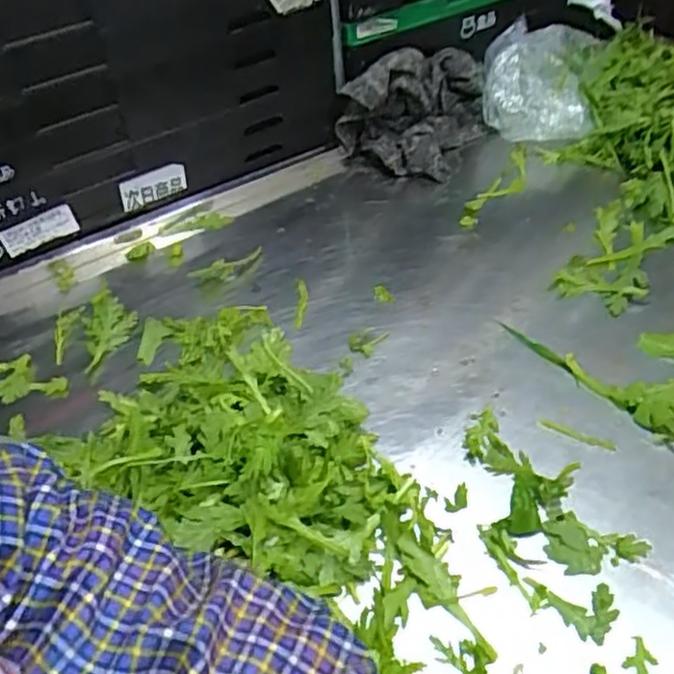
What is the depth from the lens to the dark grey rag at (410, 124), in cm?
85.6
